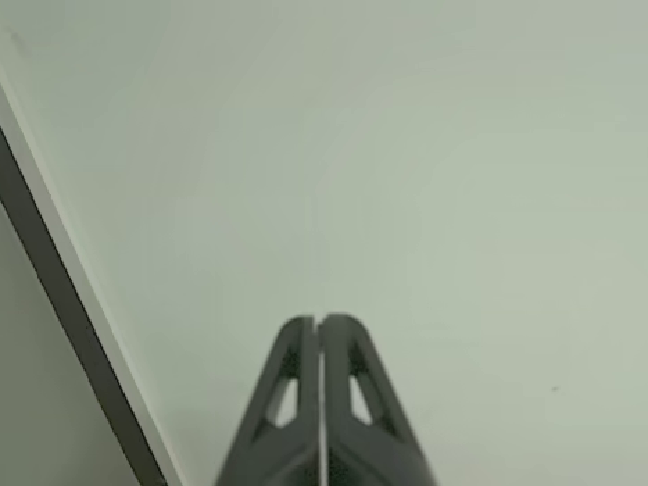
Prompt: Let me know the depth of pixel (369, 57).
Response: About 26.7 in.

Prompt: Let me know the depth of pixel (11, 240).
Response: About 31.2 in.

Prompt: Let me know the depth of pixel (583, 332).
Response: About 31.4 in.

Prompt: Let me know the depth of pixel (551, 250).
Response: About 29.7 in.

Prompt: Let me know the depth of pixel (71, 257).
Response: About 31.7 in.

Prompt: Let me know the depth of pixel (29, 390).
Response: About 30.9 in.

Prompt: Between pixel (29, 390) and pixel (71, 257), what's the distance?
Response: About 6.5 in.

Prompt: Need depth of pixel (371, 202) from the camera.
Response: About 29.5 in.

